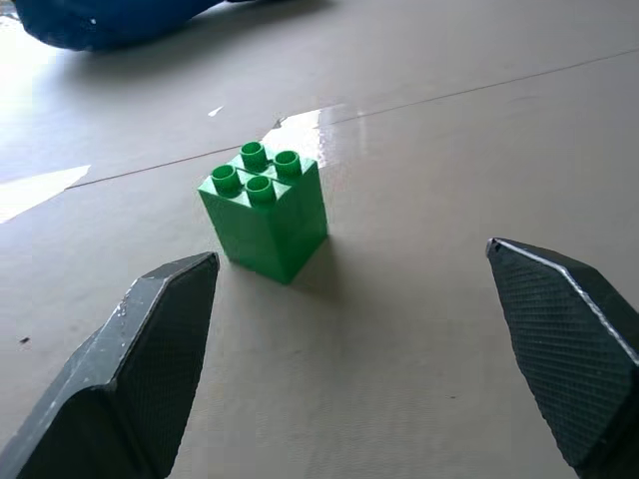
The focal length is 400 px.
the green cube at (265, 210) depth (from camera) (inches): 5.6
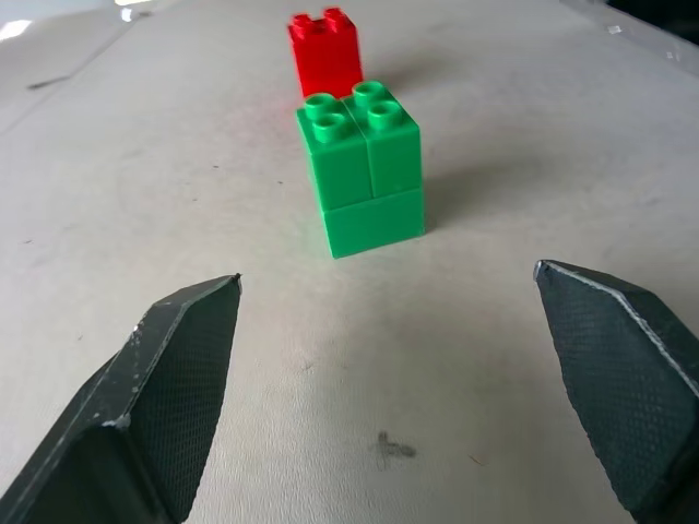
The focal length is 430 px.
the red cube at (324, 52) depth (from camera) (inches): 8.1
